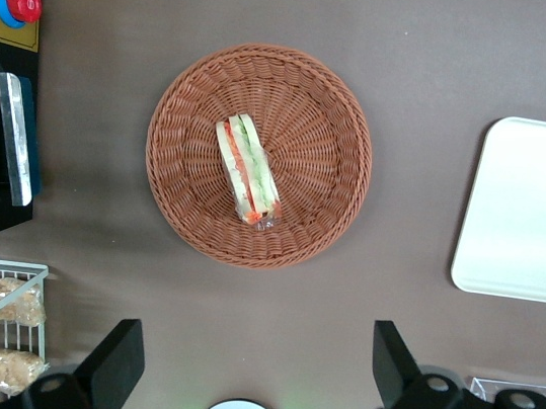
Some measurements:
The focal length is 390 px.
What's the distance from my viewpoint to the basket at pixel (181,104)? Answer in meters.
0.511 meters
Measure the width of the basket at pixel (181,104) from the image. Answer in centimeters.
29.2 centimeters
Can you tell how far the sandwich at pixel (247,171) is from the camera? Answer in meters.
0.474 meters
